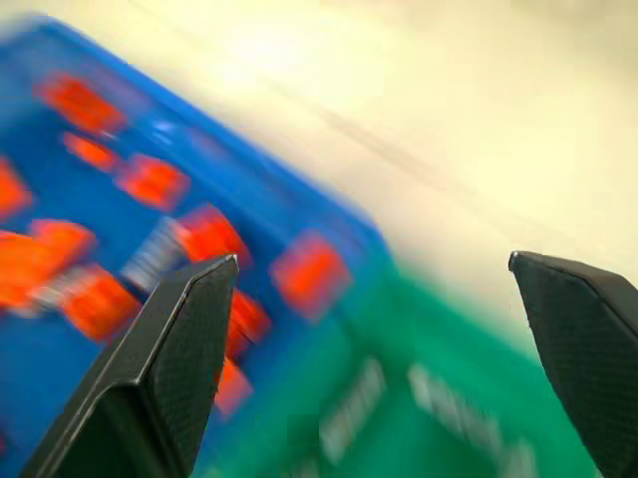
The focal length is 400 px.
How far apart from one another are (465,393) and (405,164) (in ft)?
0.512

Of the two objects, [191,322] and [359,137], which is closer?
[191,322]

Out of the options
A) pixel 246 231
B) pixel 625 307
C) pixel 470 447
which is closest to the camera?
pixel 625 307

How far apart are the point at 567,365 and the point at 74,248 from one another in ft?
0.857

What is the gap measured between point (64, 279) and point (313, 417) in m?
0.167

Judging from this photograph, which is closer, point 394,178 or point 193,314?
point 193,314

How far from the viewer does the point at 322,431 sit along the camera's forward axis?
0.184 m

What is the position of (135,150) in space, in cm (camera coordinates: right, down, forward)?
(-12.9, -6.4, 28.3)

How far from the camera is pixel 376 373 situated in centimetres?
19.5

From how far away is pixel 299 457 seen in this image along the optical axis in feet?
0.587

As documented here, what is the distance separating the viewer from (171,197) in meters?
0.262

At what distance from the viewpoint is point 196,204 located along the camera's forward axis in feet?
0.847

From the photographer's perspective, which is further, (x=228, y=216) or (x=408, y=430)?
(x=228, y=216)

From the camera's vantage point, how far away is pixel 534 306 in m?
0.092

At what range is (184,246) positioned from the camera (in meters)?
0.235

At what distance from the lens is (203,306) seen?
78mm

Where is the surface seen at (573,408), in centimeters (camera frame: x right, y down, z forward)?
(5.1, 3.3, 7.6)

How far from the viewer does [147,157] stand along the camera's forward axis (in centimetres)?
27.9

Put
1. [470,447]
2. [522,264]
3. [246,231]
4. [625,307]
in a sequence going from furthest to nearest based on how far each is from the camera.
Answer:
[246,231] > [470,447] > [522,264] > [625,307]

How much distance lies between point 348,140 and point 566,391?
0.786 feet

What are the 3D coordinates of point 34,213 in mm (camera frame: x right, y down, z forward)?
(-187, -17, 260)

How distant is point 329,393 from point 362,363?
22 mm

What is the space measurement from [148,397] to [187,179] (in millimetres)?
229
